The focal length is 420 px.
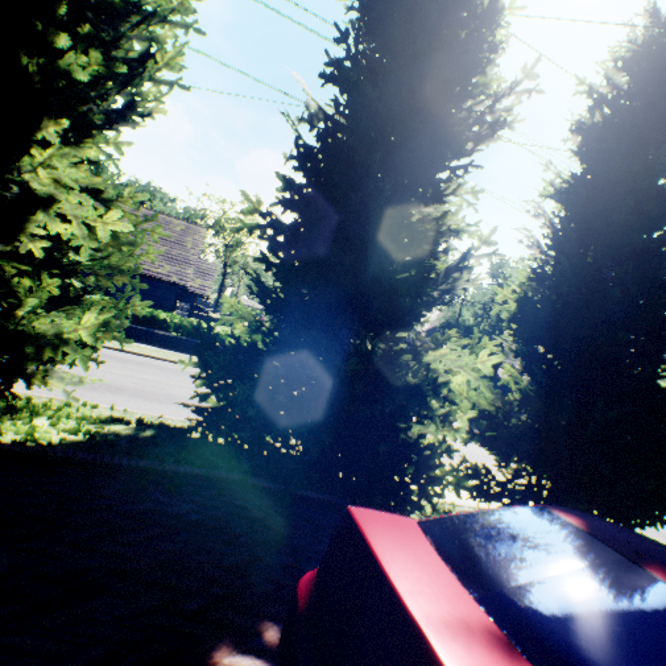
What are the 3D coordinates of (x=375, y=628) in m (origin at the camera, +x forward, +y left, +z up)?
(1.65, -0.16, -1.08)

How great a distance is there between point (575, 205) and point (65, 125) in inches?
368

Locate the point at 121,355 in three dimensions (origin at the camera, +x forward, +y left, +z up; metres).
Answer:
(17.95, 8.57, -0.83)

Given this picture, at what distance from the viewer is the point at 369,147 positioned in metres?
5.88

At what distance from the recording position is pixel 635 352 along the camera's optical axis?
28.1 ft

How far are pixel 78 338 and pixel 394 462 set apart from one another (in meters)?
4.46

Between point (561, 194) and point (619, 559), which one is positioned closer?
point (619, 559)

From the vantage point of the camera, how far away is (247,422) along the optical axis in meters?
6.01

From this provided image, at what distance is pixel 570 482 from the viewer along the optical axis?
763cm

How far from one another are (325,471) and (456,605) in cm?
511

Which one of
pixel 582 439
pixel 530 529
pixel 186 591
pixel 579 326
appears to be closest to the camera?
pixel 530 529

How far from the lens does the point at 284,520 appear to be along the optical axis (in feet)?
15.9

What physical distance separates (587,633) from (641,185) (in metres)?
9.26

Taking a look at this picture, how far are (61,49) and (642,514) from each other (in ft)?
33.4

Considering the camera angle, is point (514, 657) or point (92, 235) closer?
point (514, 657)

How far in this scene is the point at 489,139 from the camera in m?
7.02

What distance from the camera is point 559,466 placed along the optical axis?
7.47 meters

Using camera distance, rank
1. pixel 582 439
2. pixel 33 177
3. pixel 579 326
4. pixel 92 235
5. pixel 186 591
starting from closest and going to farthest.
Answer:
pixel 186 591, pixel 33 177, pixel 92 235, pixel 582 439, pixel 579 326

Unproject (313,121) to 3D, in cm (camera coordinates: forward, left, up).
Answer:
(706, 34, 367)

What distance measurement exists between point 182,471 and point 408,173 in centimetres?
543

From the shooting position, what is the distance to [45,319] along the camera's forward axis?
4997 mm

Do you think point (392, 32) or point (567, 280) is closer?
point (392, 32)

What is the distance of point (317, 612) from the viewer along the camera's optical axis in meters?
2.13
